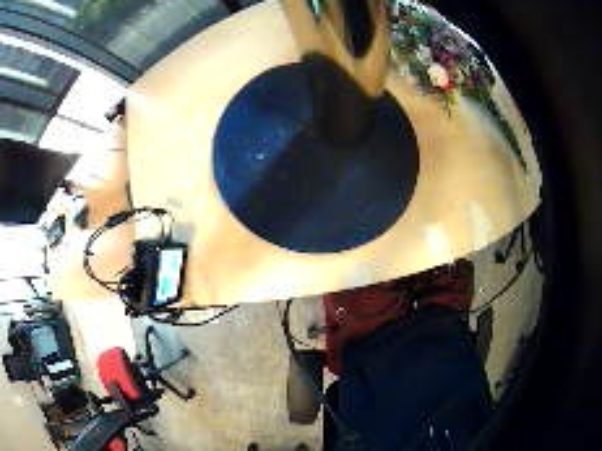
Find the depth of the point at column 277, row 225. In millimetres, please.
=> Approx. 378 millimetres
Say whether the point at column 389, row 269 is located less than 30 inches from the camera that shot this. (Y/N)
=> Y
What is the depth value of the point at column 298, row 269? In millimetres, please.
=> Approx. 374 millimetres
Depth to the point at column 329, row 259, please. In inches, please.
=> Approx. 14.5 inches
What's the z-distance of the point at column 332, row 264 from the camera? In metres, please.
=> Approx. 0.367 metres
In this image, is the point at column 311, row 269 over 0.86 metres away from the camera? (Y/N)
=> N
